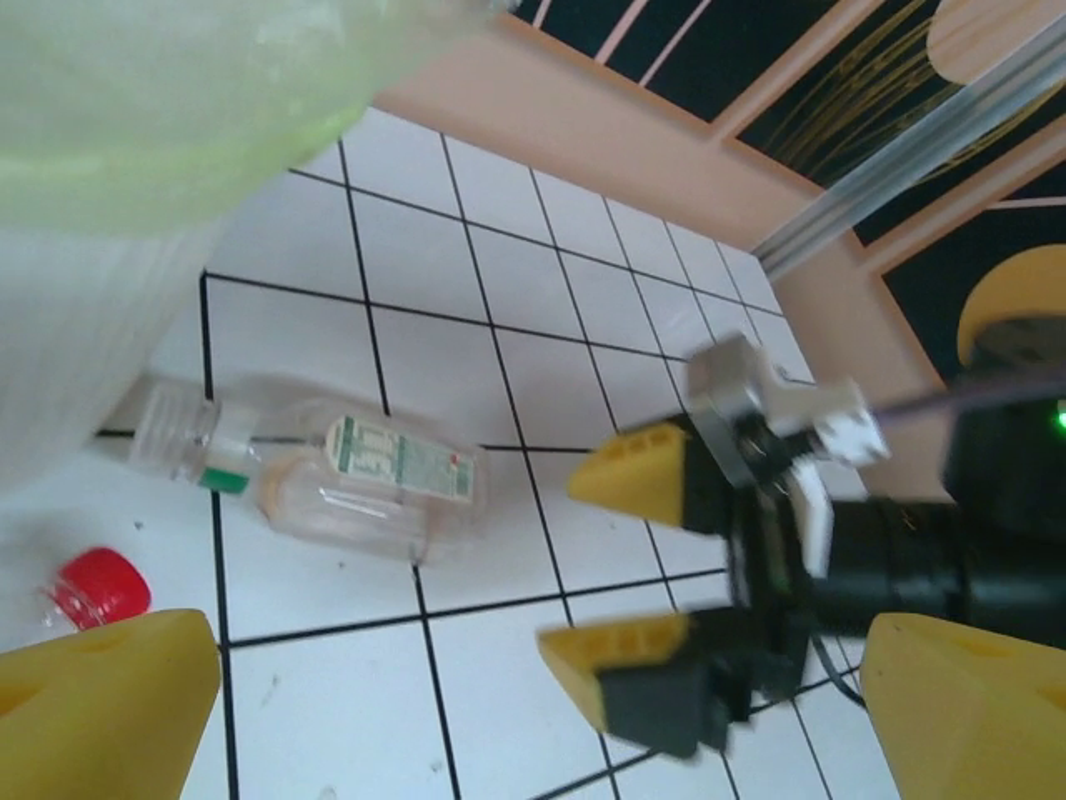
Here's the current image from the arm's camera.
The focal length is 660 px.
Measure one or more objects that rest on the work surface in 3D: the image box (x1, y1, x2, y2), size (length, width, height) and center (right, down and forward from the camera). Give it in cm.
clear plastic bottle: [130, 382, 488, 563], [15.6, 6.0, 5.9], [-10.3, 3.6, 31.4] cm

